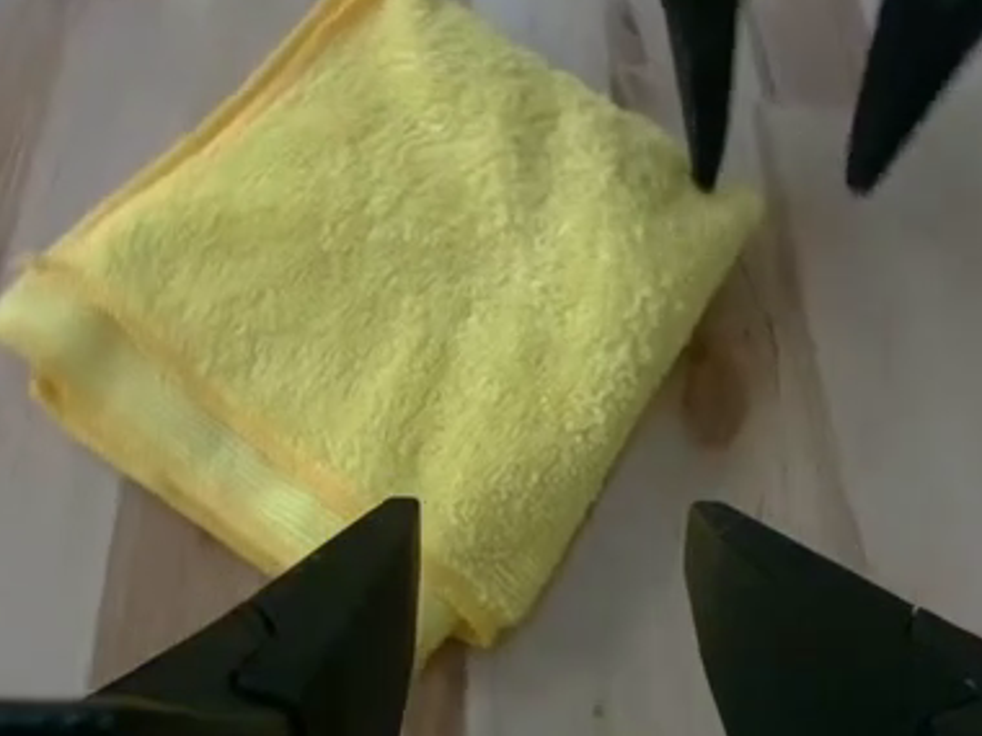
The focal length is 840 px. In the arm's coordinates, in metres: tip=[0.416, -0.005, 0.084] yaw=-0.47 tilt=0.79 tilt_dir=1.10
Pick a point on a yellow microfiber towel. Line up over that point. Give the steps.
Yellow microfiber towel: at (368, 311)
Going straight down, the gripper lands at: (538, 657)
Gap right in the picture ≈ -0.043 m
Gap up in the picture ≈ 0.085 m
Picture right, in the arm's axes = (cos(yaw), sin(yaw)) = (cos(-0.47), sin(-0.47)) = (0.892, -0.453)
Picture up, in the arm's axes = (-sin(yaw), cos(yaw)) = (0.453, 0.892)
Move = gap right · picture right + gap up · picture up = -0.043 · (0.892, -0.453) + 0.085 · (0.453, 0.892) = (0.000, 0.095) m
Target = tip + move = (0.416, -0.005) + (0.000, 0.095) = (0.416, 0.090) m
Distance to move = √(0.000² + 0.095²) = 0.095 m
Lined up already (within 0.02 m)? 0.095 ≥ 0.02, so no
